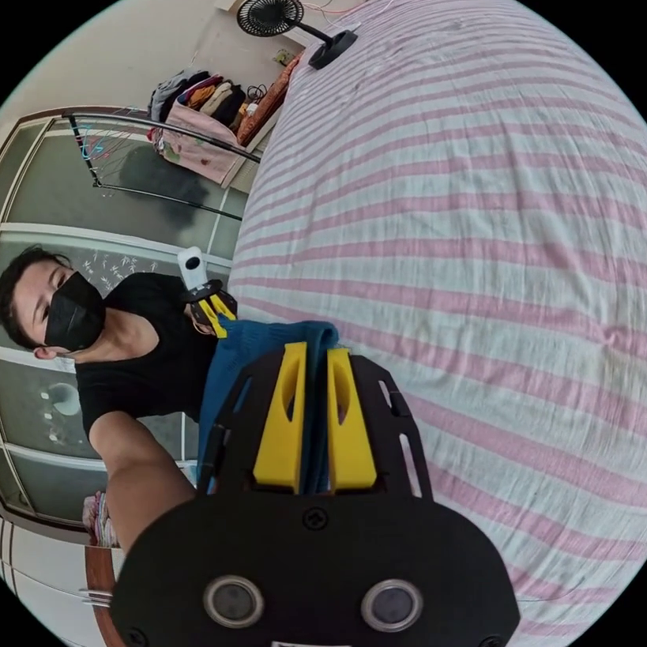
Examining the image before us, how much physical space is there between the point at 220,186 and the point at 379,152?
94.23 inches

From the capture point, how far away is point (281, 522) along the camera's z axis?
0.126ft

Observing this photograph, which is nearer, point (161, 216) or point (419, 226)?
point (419, 226)

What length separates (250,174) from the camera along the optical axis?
1642 mm

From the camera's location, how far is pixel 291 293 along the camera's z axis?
34.2 centimetres

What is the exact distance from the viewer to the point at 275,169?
51.2 centimetres

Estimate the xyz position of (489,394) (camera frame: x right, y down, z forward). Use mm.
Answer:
(117, 47, 125)

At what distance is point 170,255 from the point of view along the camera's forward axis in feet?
5.93

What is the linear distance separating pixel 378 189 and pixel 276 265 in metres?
0.23

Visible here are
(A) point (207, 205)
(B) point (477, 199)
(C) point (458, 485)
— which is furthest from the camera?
(A) point (207, 205)

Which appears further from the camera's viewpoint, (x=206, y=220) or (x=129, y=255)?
(x=206, y=220)

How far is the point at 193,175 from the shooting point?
1790 millimetres

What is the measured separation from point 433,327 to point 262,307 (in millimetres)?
324

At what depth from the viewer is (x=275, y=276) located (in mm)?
401

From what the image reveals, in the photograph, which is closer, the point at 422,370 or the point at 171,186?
the point at 422,370

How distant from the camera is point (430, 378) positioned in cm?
16.2

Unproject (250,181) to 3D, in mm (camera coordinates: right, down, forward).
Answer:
(-657, -1317, 1760)

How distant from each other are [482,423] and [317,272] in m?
0.25

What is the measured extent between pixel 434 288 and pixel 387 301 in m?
0.05

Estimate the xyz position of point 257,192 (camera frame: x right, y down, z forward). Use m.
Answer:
(-0.189, -0.386, 0.576)

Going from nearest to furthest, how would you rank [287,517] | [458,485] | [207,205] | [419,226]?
1. [287,517]
2. [458,485]
3. [419,226]
4. [207,205]

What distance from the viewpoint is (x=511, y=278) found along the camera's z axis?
0.13 metres

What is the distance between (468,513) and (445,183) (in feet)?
0.92
